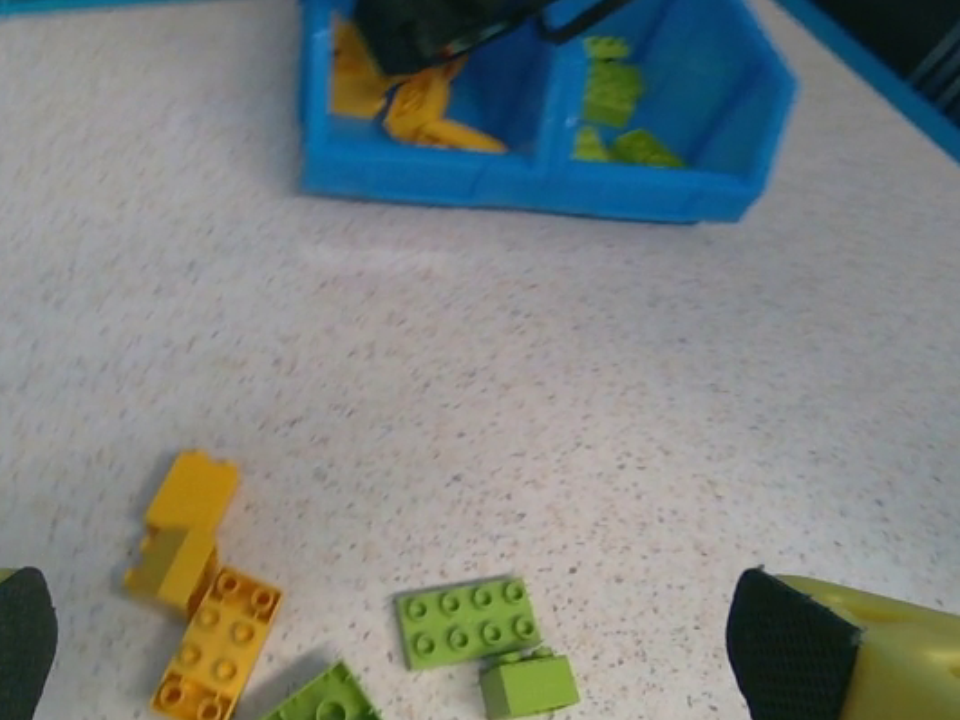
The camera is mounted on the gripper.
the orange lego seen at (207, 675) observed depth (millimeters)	286
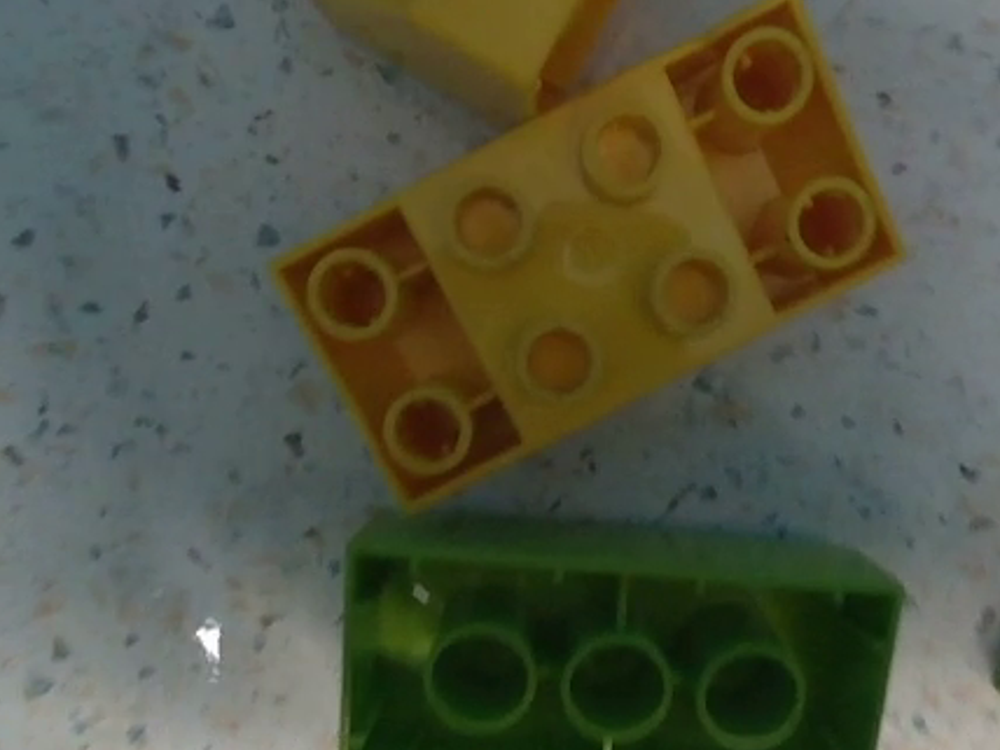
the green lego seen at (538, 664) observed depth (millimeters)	108
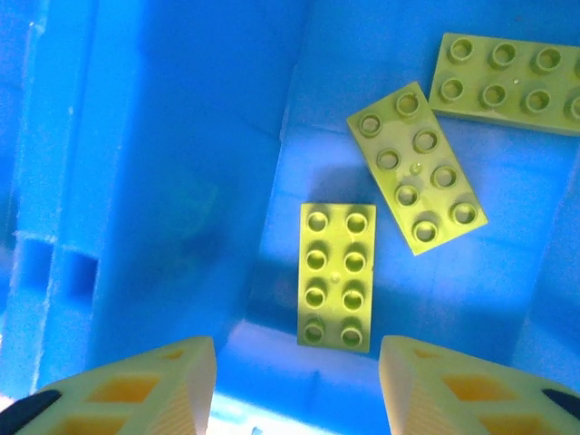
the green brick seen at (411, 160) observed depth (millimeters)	143
